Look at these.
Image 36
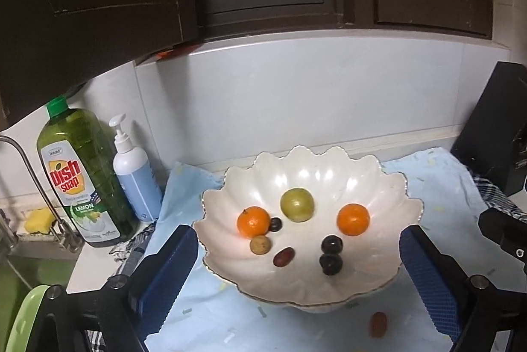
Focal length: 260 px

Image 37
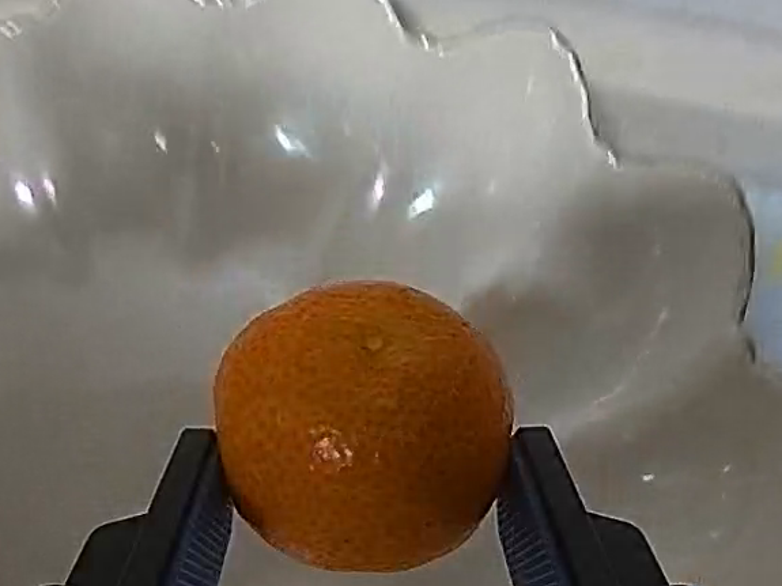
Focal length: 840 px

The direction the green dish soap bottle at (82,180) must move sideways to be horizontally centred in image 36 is right.
